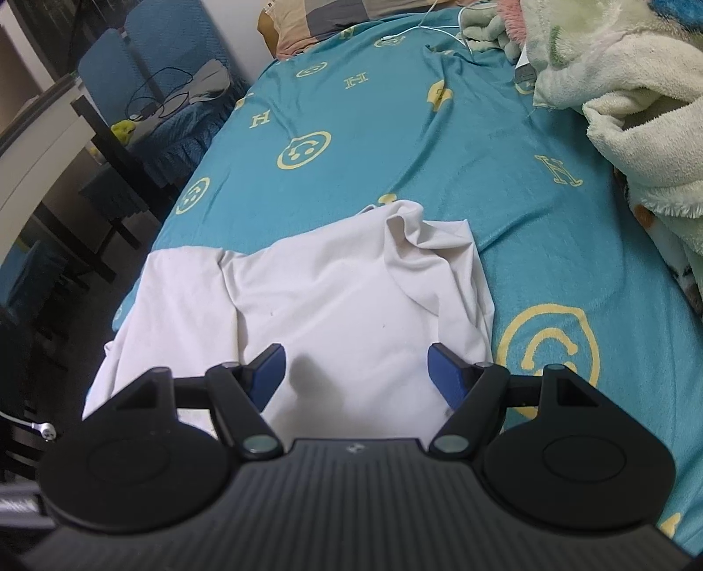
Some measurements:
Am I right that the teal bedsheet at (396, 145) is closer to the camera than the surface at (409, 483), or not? no
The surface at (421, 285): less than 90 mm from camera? no
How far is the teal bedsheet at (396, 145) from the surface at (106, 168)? ~1219 mm
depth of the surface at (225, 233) ~359 mm
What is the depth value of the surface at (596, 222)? ~221 mm
